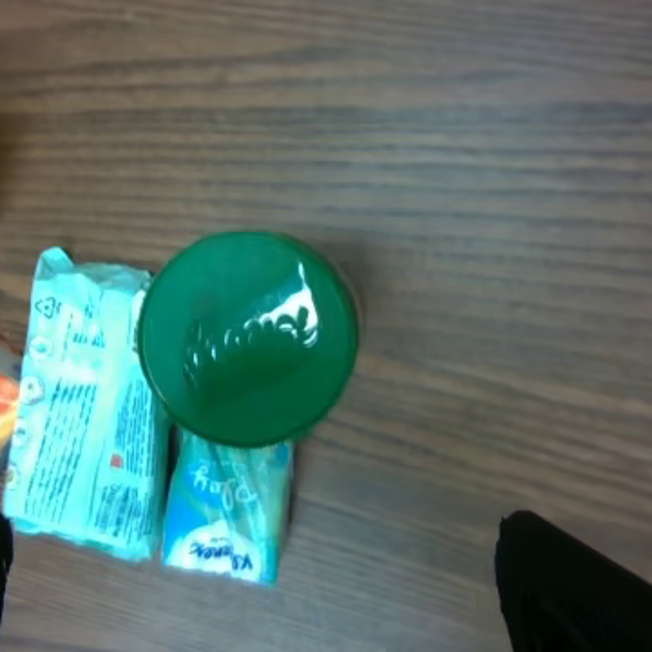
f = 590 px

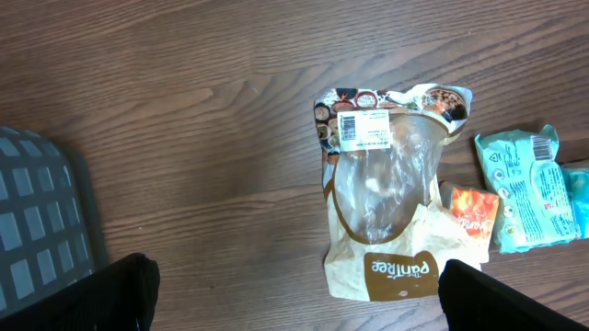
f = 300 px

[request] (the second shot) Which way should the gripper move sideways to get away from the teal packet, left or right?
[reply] left
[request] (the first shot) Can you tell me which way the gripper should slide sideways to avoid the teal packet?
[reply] right
